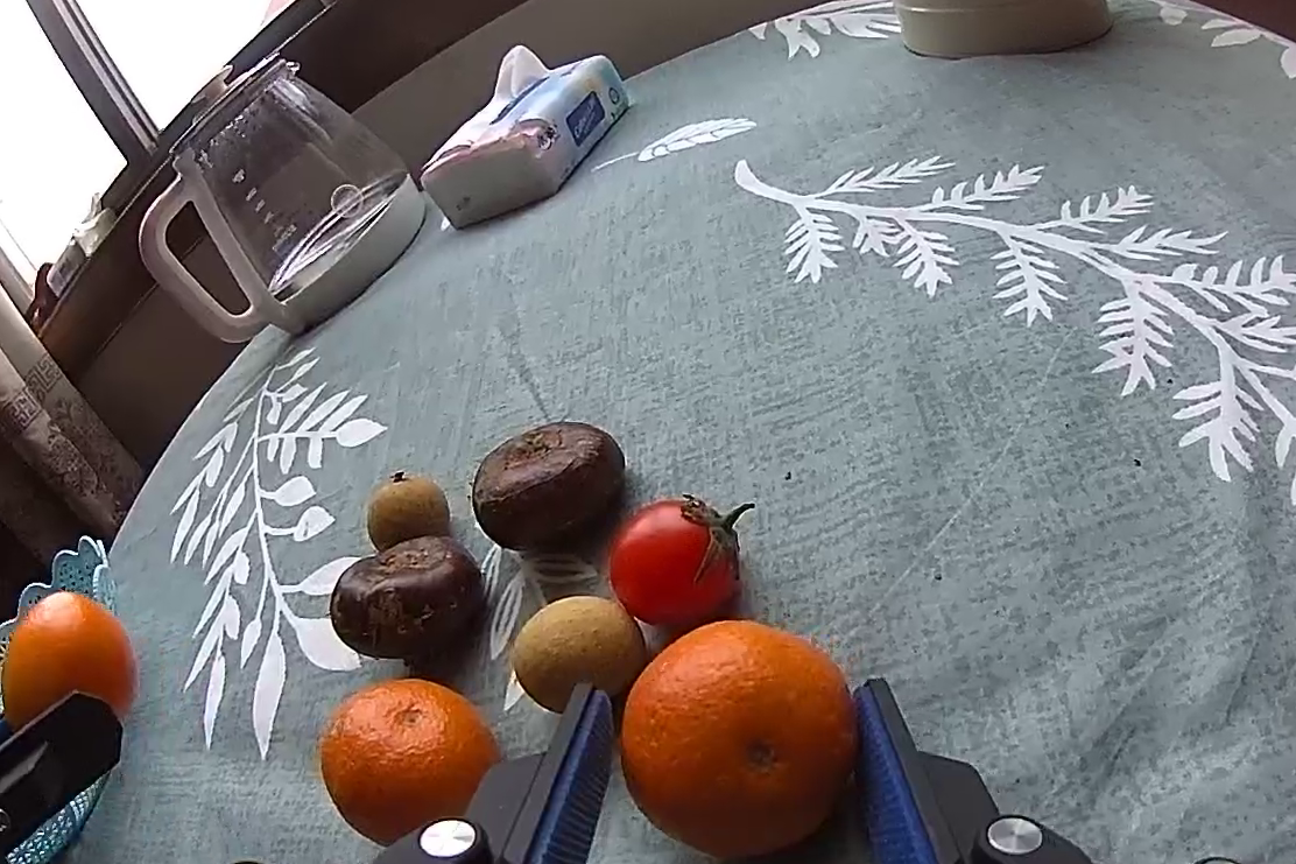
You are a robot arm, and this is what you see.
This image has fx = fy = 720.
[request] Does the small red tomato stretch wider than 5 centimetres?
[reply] No.
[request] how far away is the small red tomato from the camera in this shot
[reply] About 14.7 centimetres.
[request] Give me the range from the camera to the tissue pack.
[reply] About 37.0 centimetres.
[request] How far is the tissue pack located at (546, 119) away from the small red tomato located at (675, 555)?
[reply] About 34.5 centimetres.
